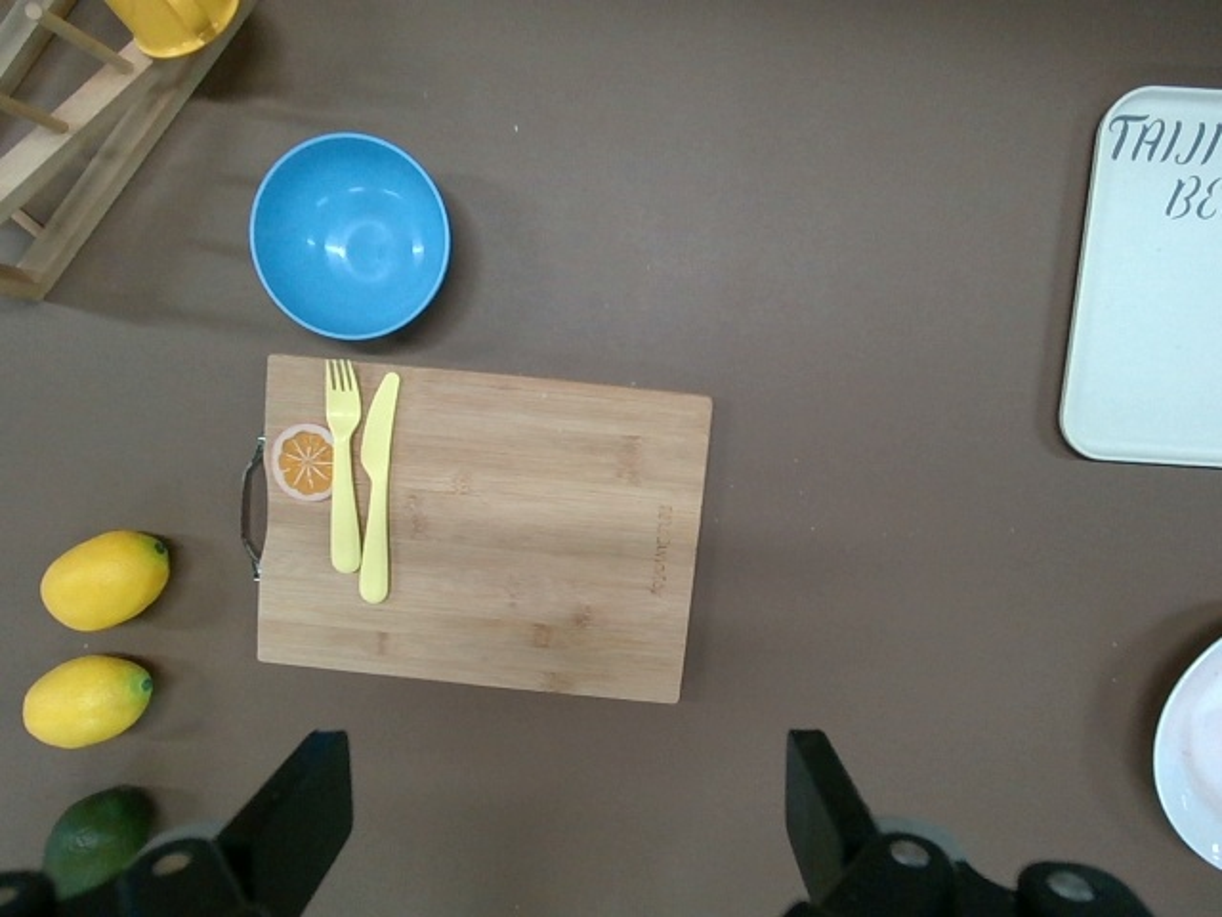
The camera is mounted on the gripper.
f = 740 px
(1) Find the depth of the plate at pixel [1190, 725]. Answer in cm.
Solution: 57.0 centimeters
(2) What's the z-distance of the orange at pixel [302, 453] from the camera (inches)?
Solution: 21.6 inches
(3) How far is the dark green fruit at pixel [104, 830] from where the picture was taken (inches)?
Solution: 21.7 inches
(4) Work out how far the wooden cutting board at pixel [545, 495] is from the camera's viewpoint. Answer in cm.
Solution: 55.2 centimeters
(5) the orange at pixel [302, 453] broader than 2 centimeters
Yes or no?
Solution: Yes
